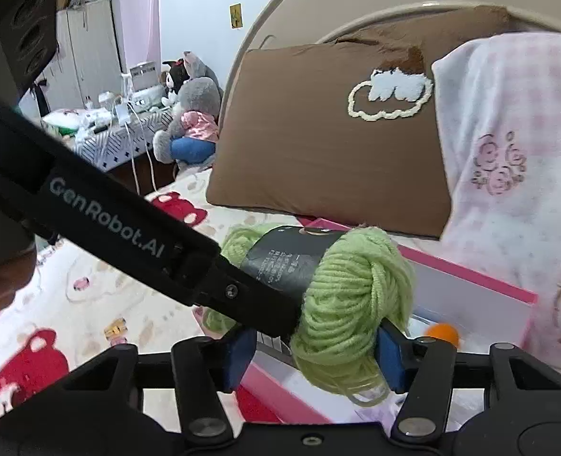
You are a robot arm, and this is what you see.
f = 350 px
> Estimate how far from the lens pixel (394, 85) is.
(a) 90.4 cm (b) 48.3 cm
(b)
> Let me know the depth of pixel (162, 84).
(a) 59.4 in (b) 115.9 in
(a)
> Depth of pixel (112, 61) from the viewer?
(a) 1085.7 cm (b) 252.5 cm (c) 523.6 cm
(b)
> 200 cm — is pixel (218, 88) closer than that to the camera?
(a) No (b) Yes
(b)
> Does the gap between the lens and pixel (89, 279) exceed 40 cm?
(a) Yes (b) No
(a)
